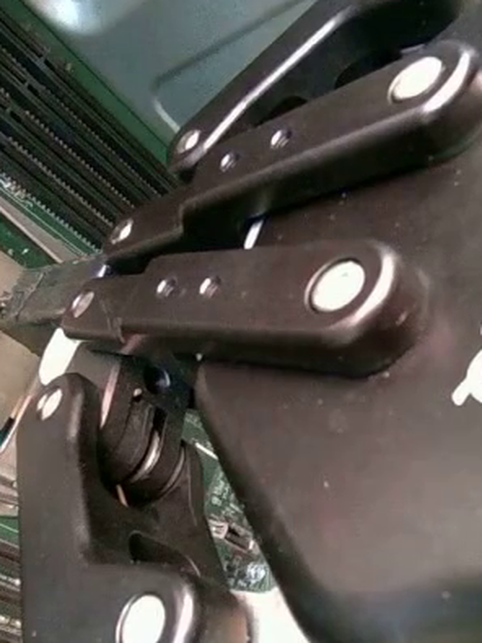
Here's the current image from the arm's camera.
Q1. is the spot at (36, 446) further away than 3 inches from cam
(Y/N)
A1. Y.

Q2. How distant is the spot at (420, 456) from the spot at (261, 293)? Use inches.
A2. 1.0 inches.

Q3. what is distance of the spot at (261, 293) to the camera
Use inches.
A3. 2.8 inches.

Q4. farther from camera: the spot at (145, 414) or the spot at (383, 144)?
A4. The spot at (145, 414).

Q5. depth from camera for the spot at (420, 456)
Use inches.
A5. 2.1 inches.

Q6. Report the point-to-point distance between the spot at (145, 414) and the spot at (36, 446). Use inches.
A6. 0.7 inches.

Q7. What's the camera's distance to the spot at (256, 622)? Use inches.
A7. 2.7 inches.

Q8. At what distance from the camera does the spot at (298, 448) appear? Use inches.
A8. 2.5 inches.

